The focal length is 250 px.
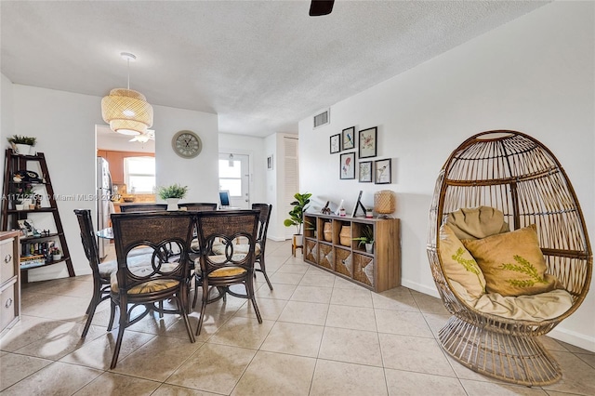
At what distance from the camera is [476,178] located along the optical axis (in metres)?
2.25

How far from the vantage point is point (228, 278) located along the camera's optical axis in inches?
80.9

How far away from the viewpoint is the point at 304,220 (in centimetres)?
389

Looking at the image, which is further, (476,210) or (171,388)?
(476,210)

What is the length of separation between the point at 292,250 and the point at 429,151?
9.19 ft

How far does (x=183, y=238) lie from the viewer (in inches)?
70.3

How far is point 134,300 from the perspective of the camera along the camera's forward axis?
170 cm

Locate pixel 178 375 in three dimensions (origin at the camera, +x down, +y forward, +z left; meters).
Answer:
(1.07, 1.52, 0.72)

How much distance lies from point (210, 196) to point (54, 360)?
2909mm

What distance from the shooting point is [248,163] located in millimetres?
6039

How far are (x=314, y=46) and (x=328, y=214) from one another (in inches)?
82.1

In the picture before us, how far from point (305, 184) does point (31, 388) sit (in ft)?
12.5

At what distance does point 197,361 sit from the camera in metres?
1.64

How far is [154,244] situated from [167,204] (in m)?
1.87

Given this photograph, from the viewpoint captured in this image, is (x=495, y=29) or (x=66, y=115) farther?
(x=66, y=115)

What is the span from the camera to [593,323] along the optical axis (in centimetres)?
172

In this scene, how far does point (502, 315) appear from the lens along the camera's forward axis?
4.77ft

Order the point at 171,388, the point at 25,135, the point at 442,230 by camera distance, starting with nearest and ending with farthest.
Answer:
the point at 171,388
the point at 442,230
the point at 25,135

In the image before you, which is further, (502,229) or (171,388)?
(502,229)

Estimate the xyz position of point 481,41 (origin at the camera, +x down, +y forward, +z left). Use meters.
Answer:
(-1.39, 2.23, -1.63)

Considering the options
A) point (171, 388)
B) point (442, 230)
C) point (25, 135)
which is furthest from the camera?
point (25, 135)

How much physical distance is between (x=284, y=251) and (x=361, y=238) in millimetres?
2082

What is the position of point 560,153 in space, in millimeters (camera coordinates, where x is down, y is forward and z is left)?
(-321, 1835, -1910)
